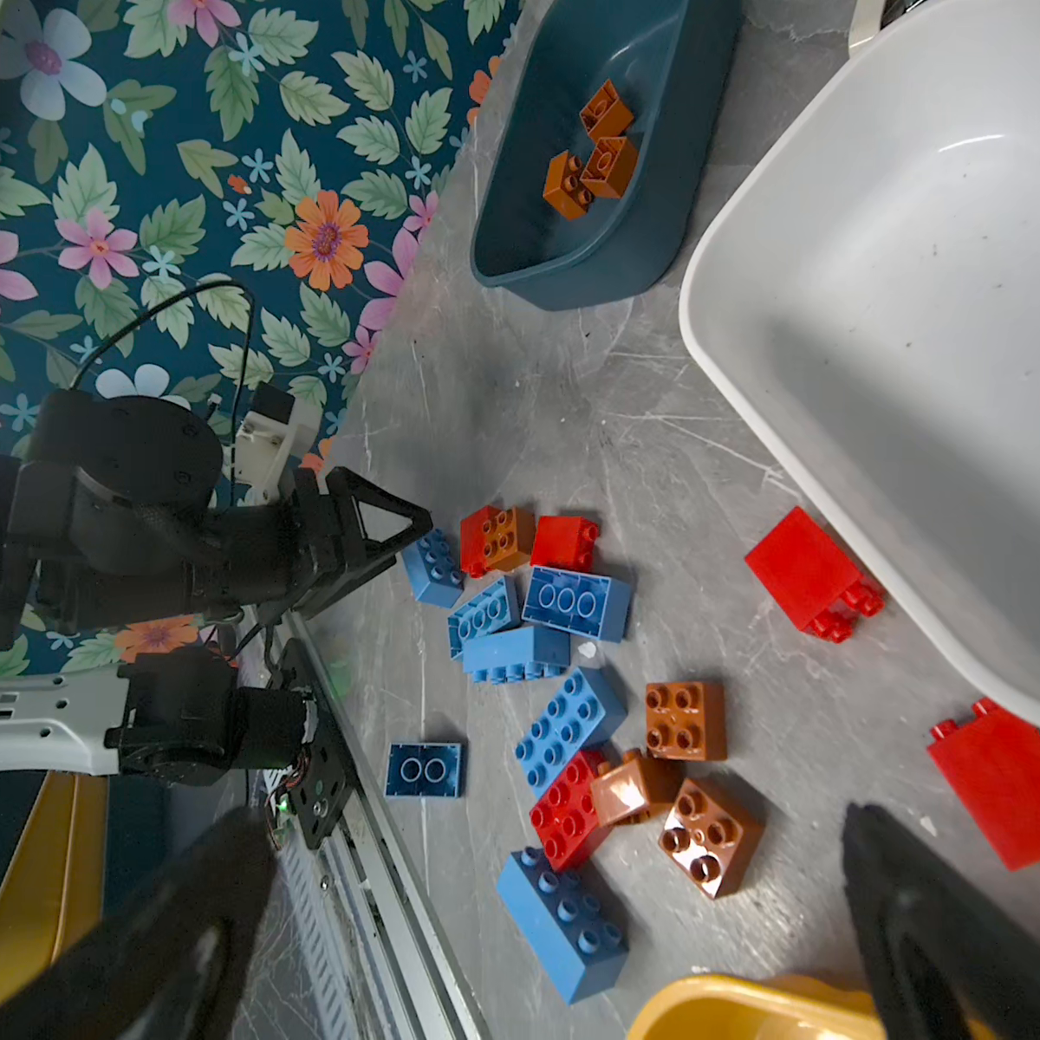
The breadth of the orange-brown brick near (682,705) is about 4 cm.
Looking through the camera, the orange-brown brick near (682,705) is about 27 cm away.
